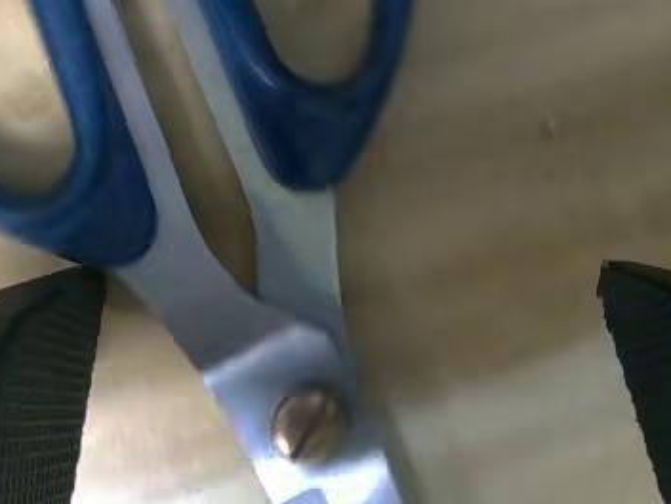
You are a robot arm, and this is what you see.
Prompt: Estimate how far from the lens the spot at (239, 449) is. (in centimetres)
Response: about 11.2 cm

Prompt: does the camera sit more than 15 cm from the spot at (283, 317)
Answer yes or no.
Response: no

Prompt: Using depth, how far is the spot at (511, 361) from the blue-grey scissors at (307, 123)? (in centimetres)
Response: about 4.9 cm

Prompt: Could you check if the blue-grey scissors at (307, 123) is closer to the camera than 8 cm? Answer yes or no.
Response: no

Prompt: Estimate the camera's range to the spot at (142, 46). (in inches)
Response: about 3.8 in

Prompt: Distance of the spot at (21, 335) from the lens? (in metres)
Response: about 0.074 m

